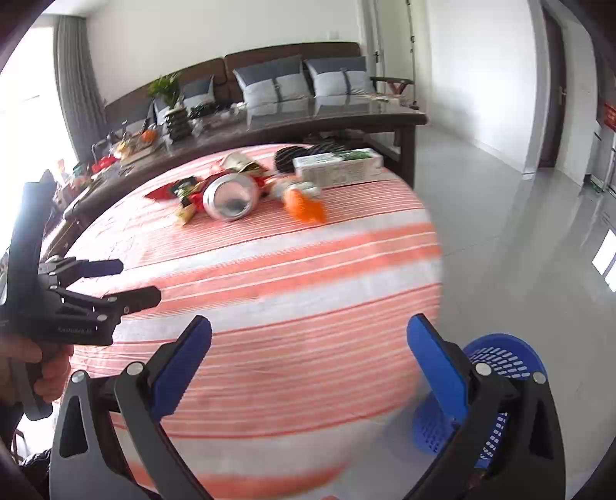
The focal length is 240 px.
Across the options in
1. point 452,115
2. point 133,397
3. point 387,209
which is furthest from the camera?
point 452,115

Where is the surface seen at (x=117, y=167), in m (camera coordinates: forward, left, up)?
(0.700, 0.793, 0.363)

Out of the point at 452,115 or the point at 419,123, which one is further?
the point at 452,115

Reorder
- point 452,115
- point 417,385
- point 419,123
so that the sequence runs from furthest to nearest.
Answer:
1. point 452,115
2. point 419,123
3. point 417,385

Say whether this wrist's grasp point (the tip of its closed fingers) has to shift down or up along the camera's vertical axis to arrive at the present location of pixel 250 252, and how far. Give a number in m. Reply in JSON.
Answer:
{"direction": "up", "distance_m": 0.038}

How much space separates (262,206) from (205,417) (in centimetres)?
25.7

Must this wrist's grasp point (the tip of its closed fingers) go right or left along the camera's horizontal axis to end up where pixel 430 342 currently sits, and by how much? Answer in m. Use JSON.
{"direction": "right", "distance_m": 0.050}

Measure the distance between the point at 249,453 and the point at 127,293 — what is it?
0.490ft

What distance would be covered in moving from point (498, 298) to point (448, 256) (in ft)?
0.877

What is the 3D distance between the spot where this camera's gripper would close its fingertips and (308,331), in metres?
0.042

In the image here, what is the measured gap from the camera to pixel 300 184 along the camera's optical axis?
0.275 meters

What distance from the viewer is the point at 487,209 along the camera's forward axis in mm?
1024

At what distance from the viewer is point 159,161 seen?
0.544m

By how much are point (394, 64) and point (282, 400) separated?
3686 mm

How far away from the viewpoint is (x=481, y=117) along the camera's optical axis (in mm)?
1612

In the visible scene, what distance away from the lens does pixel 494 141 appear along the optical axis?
1.585 m

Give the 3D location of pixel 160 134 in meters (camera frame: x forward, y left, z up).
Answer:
(0.723, 0.589, 0.479)

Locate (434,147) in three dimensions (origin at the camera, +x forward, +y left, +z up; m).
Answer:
(1.752, -1.144, 0.958)

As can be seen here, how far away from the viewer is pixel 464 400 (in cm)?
5.3

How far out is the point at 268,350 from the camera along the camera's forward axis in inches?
6.21

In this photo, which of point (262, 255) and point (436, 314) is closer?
point (436, 314)

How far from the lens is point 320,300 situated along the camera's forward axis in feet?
0.610

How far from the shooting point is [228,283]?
210mm

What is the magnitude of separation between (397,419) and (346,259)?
14.5 cm

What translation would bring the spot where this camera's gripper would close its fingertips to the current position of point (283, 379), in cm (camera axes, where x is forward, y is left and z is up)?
(1.1, 1.7, -4.6)

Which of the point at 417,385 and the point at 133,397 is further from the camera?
the point at 417,385

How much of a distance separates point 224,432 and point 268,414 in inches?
1.30
